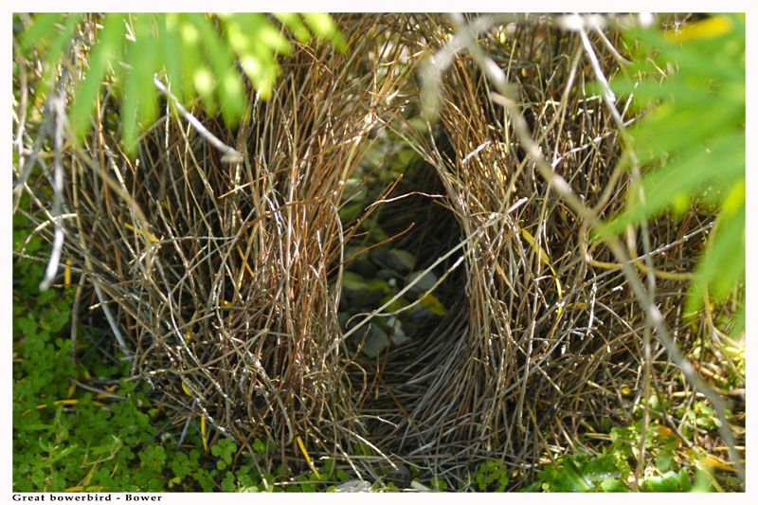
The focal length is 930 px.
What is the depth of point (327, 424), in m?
0.861
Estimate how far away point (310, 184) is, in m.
0.818
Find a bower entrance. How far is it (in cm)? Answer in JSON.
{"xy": [407, 296], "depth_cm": 101.4}
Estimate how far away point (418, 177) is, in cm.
98.6
